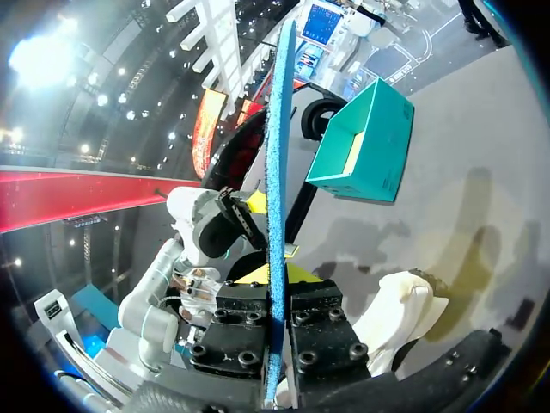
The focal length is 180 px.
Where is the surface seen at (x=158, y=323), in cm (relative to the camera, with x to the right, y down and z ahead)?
(-33.1, 34.5, 32.7)

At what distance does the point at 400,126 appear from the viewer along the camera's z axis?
0.362 metres

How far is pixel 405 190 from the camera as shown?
0.343 meters

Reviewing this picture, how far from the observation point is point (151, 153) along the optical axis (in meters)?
4.987

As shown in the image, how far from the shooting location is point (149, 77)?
3.423 meters

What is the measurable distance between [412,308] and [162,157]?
23.362 feet

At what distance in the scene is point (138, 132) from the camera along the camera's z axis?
163.08 inches

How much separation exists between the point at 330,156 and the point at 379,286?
0.544 meters

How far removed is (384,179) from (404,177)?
0.061 metres

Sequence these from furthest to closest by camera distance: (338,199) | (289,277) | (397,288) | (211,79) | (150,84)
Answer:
1. (211,79)
2. (150,84)
3. (338,199)
4. (397,288)
5. (289,277)

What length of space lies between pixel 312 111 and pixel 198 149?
15.410 ft

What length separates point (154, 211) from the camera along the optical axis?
18.203 ft

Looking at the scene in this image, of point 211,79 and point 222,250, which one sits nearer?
point 222,250

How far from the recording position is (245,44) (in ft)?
18.374

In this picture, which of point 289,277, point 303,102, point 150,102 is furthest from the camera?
point 150,102

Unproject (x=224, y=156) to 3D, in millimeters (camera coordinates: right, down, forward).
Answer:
(-806, -623, 2575)

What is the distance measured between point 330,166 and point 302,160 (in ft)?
6.643

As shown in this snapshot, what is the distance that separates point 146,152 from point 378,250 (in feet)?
21.655

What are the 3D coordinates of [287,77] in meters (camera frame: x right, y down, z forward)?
(0.003, -0.050, 0.063)

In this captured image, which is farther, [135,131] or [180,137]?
[180,137]

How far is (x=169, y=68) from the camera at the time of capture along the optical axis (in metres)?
3.855

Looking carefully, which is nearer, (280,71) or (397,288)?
(280,71)

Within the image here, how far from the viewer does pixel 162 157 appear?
18.226ft
